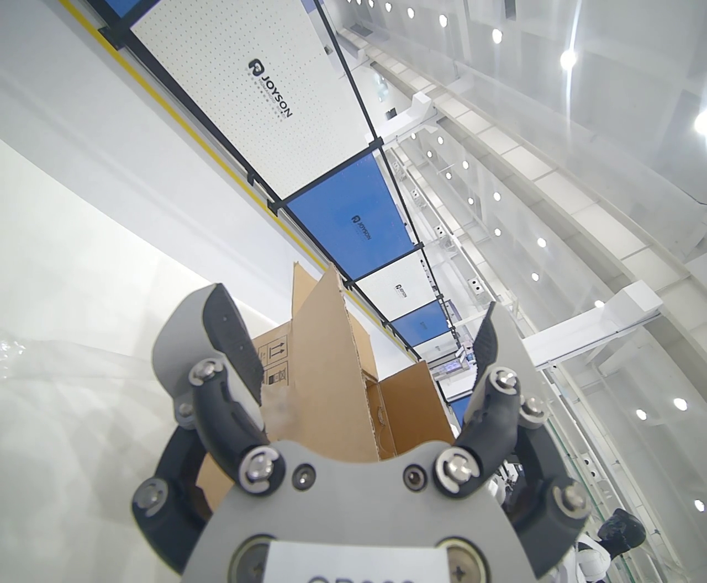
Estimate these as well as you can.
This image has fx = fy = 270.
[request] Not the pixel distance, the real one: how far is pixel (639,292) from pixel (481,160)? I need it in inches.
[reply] Looks like 222.1 in.
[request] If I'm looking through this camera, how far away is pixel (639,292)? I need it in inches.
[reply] Roughly 200.1 in.
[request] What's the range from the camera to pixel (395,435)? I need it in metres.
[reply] That's 0.491 m.
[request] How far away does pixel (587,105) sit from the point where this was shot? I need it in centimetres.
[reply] Close to 520.9 cm.
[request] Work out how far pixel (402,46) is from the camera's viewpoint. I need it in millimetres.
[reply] It's about 8511 mm away.
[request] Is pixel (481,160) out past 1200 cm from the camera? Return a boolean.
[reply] False
